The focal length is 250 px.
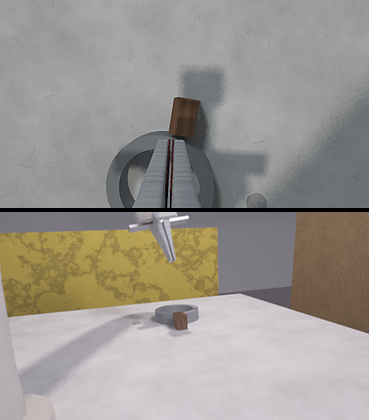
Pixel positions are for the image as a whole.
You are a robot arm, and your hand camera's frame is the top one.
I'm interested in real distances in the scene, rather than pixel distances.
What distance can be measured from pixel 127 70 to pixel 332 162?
215 millimetres

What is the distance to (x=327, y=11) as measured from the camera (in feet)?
0.729

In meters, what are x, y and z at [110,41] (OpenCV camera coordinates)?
(-0.074, -0.062, 0.246)

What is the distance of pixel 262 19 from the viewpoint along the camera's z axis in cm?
22.9

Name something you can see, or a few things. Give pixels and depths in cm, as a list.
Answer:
- coin (256, 203): 23.6 cm
- block (184, 117): 21.1 cm

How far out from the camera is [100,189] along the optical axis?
25.6 cm

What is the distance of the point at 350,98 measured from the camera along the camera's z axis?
224 millimetres

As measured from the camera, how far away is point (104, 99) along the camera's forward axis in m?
0.250

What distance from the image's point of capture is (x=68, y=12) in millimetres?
249

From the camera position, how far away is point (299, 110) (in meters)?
0.229

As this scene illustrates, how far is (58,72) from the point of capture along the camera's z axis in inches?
10.00

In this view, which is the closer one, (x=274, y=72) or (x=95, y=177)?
(x=274, y=72)

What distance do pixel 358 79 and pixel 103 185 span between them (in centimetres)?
26.8

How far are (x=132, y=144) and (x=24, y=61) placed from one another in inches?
5.88

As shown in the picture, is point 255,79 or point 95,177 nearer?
point 255,79

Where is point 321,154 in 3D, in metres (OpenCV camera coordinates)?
(0.128, 0.047, 0.229)

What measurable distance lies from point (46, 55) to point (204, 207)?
219mm
